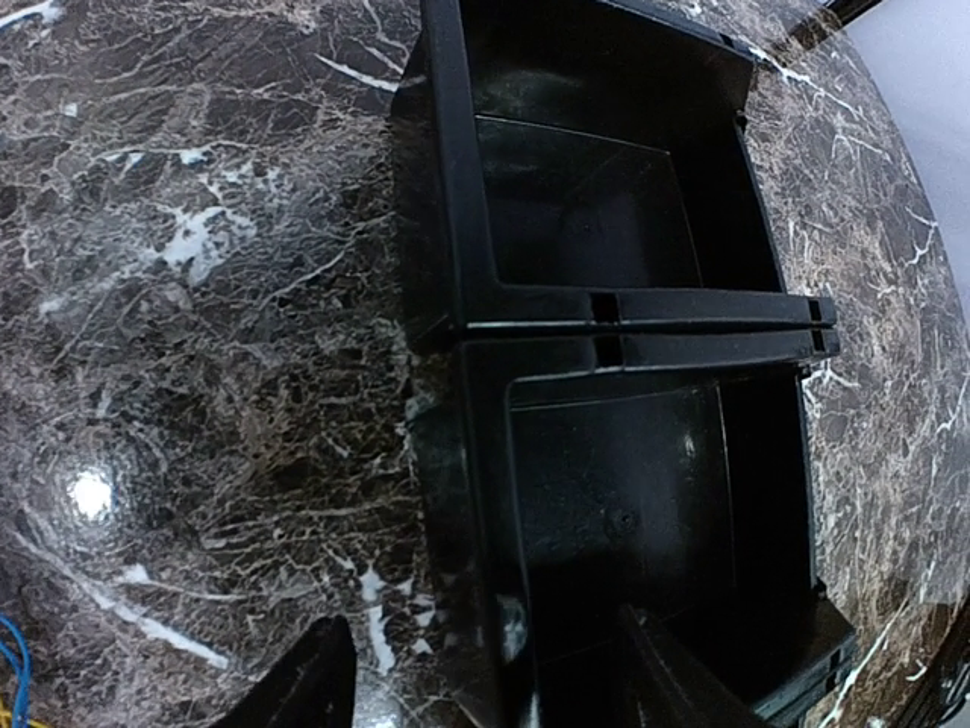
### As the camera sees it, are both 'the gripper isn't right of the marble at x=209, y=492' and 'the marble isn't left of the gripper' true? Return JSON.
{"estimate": "no"}

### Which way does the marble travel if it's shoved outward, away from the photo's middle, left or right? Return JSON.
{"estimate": "left"}

